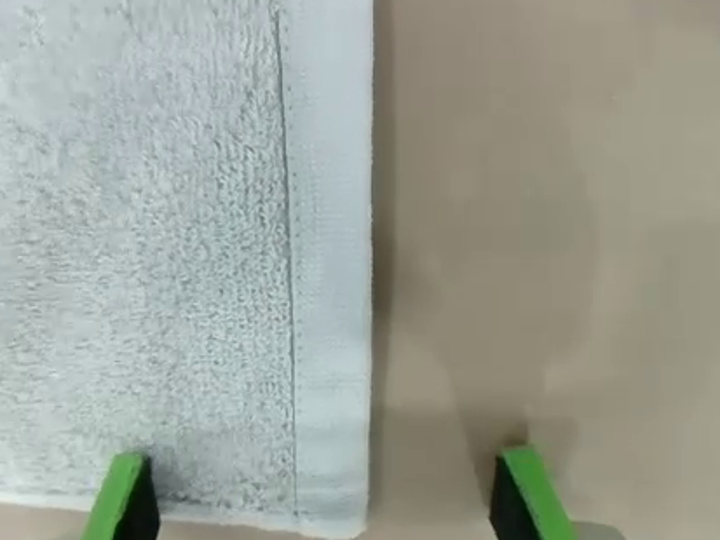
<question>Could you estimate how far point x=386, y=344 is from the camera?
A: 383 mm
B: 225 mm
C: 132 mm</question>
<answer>C</answer>
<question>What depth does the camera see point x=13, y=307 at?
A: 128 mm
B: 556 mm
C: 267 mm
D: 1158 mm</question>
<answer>A</answer>
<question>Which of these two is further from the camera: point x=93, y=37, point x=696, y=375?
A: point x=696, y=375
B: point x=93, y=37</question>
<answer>A</answer>
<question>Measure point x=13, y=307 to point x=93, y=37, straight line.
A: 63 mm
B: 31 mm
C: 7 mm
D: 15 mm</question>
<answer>A</answer>
